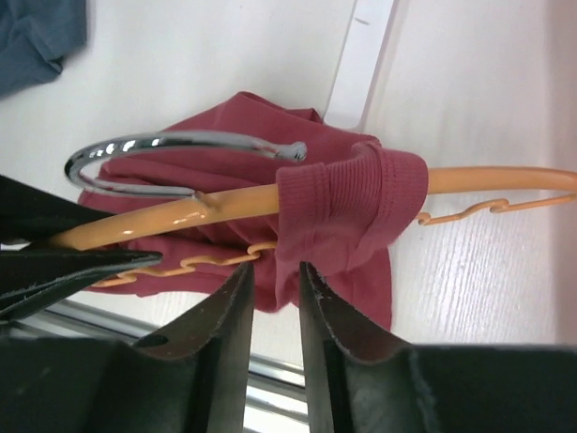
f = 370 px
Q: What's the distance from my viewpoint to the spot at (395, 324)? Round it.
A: 30 cm
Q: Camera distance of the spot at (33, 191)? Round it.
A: 15 cm
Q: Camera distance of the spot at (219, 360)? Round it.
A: 7 cm
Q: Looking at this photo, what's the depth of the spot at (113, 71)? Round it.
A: 37 cm
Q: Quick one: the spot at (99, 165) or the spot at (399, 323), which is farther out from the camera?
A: the spot at (99, 165)
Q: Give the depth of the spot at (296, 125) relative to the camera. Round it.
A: 28 cm
